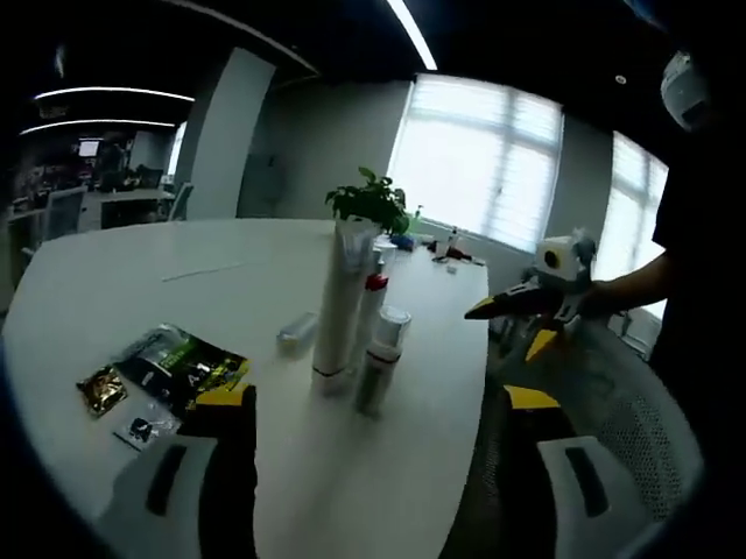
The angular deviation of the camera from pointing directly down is 72°.
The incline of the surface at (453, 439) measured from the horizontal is 0°.
